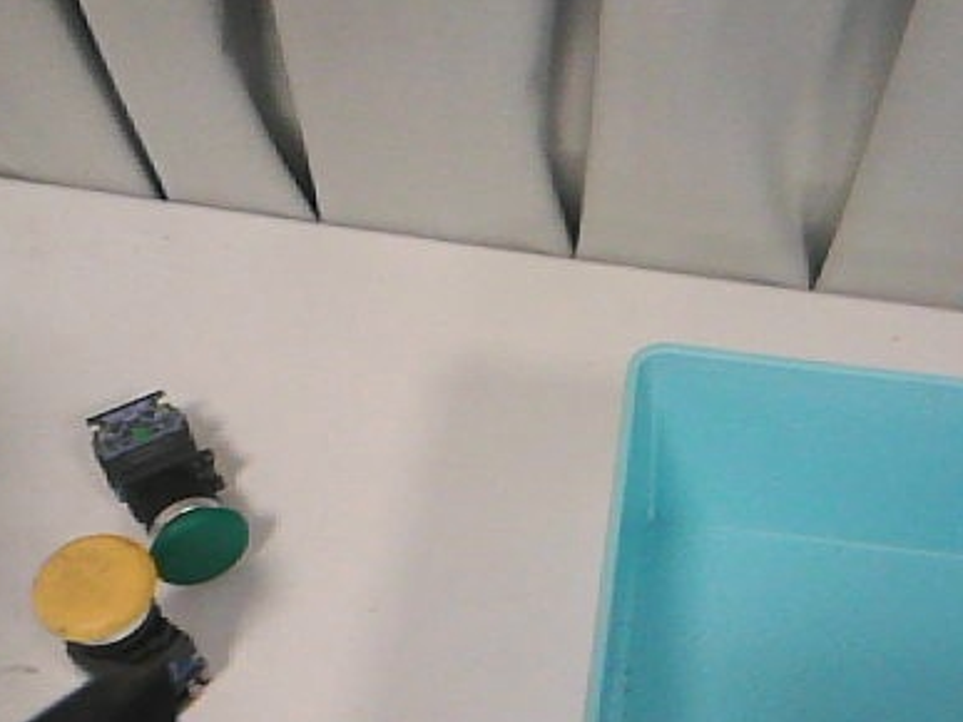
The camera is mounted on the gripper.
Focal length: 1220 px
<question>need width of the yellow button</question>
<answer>3.7 cm</answer>
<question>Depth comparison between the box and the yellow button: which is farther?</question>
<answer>the box</answer>
